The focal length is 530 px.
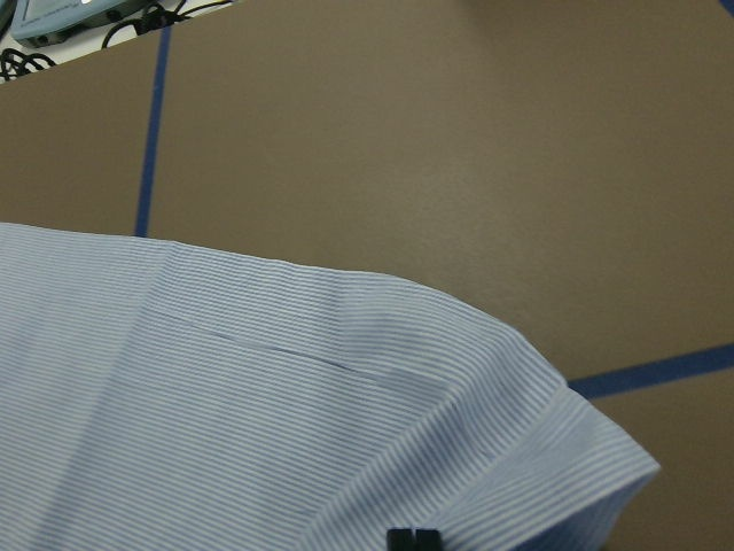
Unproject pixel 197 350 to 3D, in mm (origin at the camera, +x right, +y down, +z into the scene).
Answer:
(-93, 42, 290)

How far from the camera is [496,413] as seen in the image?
0.23 m

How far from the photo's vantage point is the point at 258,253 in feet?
1.03

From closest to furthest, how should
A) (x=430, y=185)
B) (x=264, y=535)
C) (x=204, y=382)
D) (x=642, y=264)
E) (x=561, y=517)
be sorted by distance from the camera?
(x=561, y=517)
(x=264, y=535)
(x=642, y=264)
(x=204, y=382)
(x=430, y=185)

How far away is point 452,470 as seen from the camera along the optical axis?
221 millimetres

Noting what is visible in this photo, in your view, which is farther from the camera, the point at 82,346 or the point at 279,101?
the point at 279,101

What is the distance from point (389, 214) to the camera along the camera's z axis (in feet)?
1.01

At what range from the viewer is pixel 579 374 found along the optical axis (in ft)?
0.77

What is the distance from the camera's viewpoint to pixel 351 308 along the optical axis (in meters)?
0.28

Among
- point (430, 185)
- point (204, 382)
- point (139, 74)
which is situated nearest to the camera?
point (204, 382)

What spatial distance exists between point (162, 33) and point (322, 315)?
0.34 metres

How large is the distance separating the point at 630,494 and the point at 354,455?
0.12m

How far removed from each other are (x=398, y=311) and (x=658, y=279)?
4.86 inches

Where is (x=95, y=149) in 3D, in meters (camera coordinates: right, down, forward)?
(-0.211, -0.096, 0.410)

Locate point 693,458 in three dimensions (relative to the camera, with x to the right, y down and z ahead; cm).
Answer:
(12.7, 7.2, 20.6)

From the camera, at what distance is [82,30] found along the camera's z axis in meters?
0.73

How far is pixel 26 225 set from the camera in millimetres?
383

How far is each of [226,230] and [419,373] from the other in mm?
158

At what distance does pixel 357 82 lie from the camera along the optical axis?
0.37 m

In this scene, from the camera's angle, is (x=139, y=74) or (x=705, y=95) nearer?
(x=705, y=95)

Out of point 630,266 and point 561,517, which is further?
point 630,266

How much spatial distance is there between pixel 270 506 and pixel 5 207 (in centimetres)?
32.3

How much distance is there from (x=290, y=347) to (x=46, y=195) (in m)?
0.25
